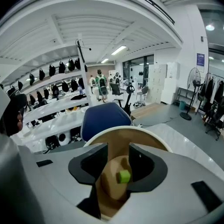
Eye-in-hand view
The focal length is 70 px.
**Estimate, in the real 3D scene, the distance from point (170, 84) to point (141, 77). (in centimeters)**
About 244.8 centimeters.

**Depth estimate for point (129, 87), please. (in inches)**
Around 49.9 inches.

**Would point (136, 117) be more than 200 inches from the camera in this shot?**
nope

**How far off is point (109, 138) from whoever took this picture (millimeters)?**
Close to 168 millimeters.

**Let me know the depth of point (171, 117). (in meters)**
The camera is 1.443 meters from point (171, 117).

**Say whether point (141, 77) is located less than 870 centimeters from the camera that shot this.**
yep

